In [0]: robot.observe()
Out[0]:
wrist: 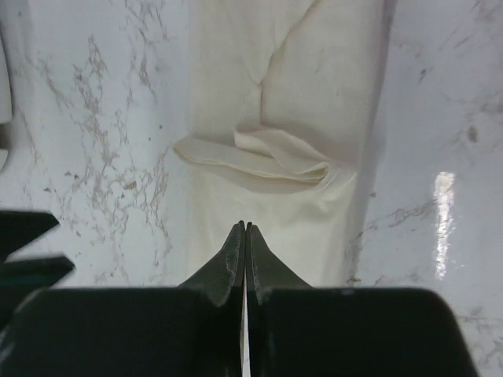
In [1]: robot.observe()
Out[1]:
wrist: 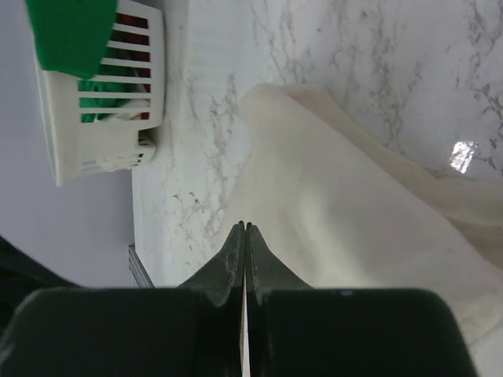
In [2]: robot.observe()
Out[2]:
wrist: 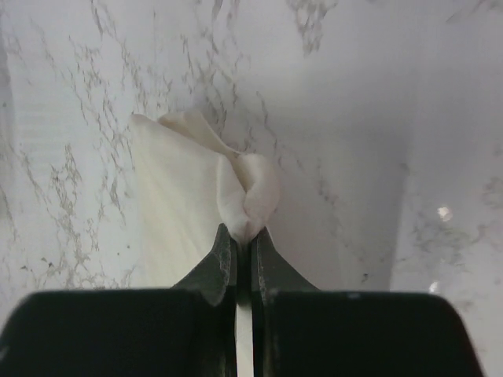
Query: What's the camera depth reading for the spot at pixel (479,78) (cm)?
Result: Roughly 17.8 cm from the viewpoint.
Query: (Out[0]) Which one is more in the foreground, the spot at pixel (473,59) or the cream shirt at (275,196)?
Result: Closer: the spot at pixel (473,59)
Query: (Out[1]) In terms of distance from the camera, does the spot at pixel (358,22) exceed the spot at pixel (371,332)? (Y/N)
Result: Y
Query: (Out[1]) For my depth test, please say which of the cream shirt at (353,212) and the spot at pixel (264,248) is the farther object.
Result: That's the cream shirt at (353,212).
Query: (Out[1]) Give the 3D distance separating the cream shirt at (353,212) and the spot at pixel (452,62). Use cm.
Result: Roughly 9.1 cm.
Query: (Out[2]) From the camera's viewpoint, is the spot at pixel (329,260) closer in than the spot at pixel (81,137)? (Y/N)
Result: Y
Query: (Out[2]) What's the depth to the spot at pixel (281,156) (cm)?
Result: Looks like 24.5 cm.
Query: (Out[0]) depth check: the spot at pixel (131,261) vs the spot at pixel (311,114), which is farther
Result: Looks like the spot at pixel (131,261).
